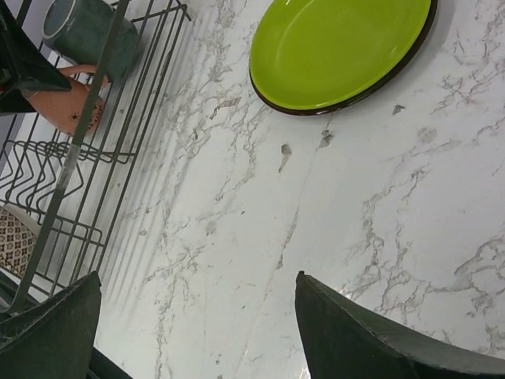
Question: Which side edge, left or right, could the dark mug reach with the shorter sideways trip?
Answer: Left

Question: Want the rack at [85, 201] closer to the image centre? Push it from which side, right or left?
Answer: Left

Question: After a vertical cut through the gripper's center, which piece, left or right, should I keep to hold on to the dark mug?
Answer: Left

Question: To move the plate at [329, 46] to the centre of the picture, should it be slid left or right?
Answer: Left

